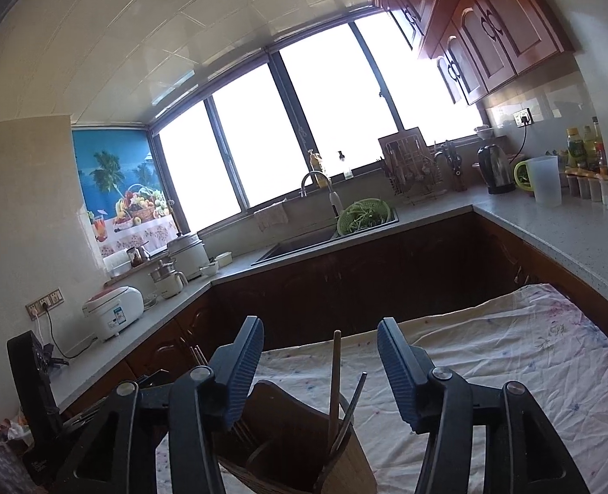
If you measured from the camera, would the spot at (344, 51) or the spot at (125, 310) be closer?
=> spot at (125, 310)
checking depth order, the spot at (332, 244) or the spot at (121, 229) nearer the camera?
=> spot at (332, 244)
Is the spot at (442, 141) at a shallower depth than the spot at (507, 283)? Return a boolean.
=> false
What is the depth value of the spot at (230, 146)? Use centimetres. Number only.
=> 204
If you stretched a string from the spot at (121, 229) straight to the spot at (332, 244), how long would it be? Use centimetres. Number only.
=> 156
